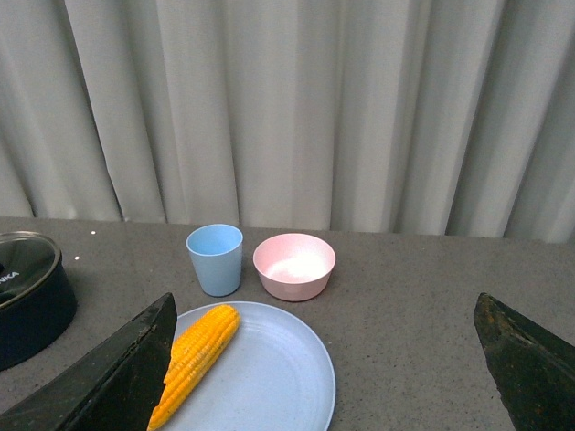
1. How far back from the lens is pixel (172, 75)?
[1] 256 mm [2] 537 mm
2
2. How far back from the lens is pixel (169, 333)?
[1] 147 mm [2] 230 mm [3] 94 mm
3
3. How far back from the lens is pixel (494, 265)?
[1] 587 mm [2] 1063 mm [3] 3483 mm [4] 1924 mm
1
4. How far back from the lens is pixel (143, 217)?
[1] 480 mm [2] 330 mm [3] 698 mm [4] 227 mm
3
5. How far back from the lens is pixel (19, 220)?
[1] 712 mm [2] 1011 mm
1
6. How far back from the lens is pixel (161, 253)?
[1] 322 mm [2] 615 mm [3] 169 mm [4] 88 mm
2
